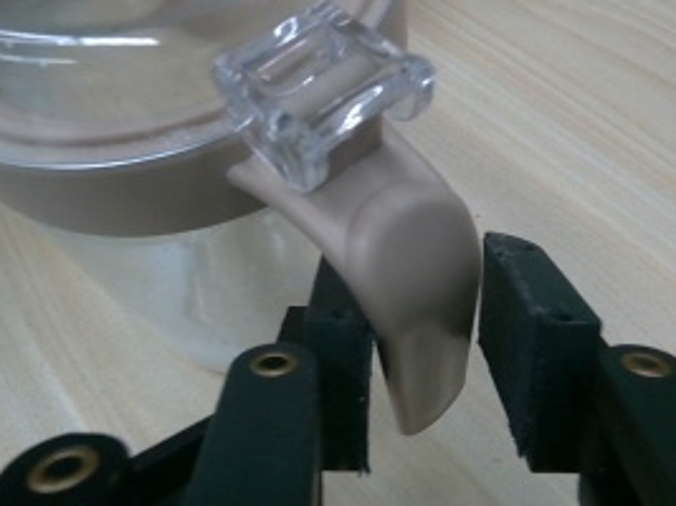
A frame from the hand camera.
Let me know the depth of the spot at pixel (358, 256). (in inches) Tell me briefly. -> Along the camera's viewing axis, the spot at pixel (358, 256) is 3.1 in out.
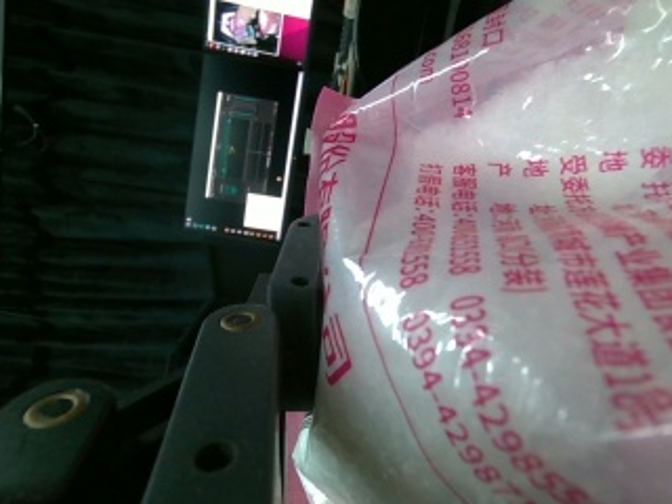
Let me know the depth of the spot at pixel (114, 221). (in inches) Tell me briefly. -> Along the camera's viewing axis, the spot at pixel (114, 221) is 73.7 in out.
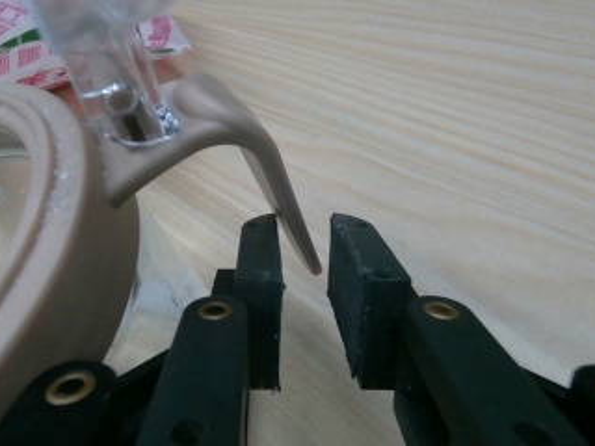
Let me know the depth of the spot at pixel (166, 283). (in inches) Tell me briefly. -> Along the camera's viewing axis, the spot at pixel (166, 283) is 5.9 in out.
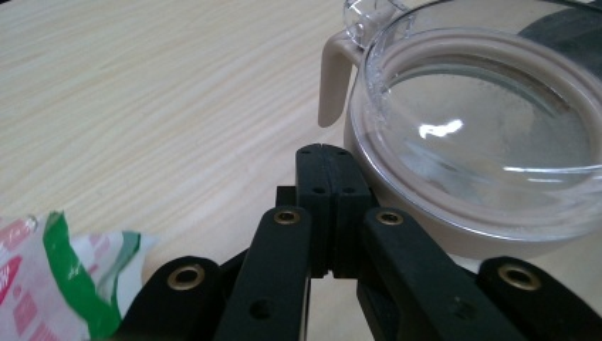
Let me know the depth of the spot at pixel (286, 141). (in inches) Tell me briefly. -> Along the camera's viewing axis, the spot at pixel (286, 141) is 8.1 in out.
